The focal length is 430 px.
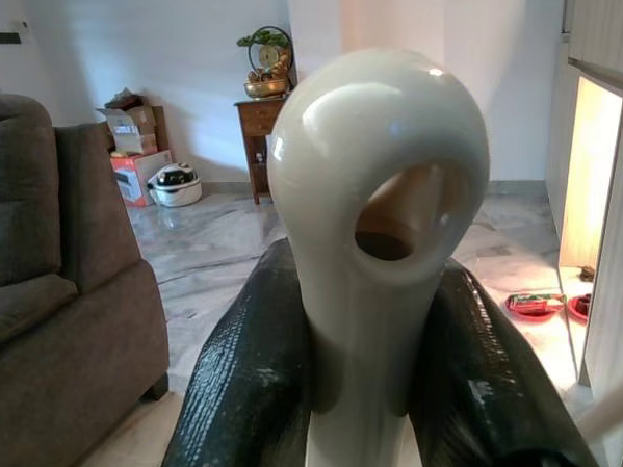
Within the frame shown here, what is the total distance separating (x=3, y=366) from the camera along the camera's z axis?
2.747 feet

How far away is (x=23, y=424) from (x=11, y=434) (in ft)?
0.07

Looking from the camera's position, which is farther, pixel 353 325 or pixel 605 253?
pixel 605 253

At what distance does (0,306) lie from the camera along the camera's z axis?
843 millimetres

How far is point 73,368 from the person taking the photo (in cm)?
93.7

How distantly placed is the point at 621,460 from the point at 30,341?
45.12 inches

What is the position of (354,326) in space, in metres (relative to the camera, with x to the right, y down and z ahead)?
(0.007, 0.015, 0.070)

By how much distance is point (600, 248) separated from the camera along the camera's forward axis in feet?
3.23

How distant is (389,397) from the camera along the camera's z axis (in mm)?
76

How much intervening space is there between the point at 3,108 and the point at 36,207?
0.677 ft

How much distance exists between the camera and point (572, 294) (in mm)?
1419

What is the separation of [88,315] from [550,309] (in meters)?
1.32

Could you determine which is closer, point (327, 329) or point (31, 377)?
point (327, 329)

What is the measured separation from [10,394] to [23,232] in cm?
32.0

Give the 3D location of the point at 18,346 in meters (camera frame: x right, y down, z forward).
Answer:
(-0.580, 0.224, 0.856)

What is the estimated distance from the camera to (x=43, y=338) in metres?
0.89

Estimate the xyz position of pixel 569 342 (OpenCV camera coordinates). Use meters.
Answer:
(0.764, 0.323, 1.232)

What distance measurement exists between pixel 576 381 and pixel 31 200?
54.14 inches

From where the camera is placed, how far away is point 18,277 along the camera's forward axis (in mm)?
898

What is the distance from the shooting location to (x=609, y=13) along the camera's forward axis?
1.02 m
